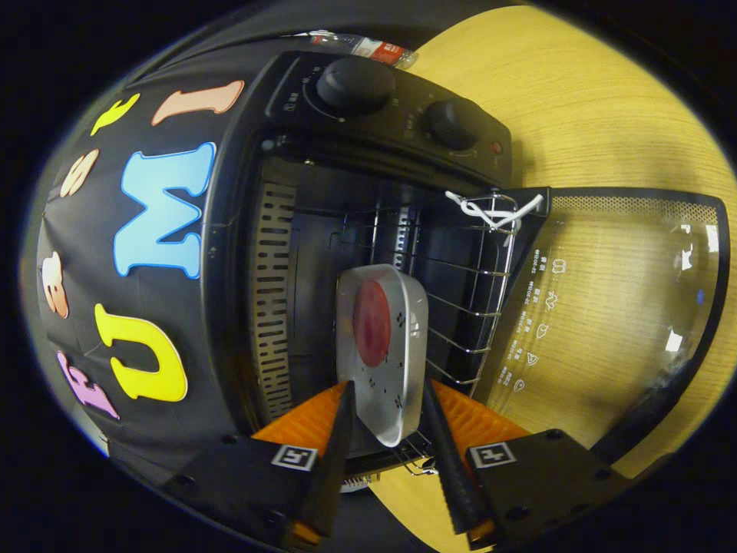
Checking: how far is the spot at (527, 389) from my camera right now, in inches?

4.8 in.

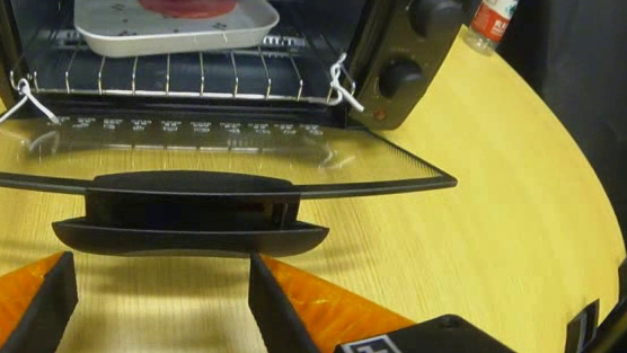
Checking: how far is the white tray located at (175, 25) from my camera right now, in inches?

9.3 in.

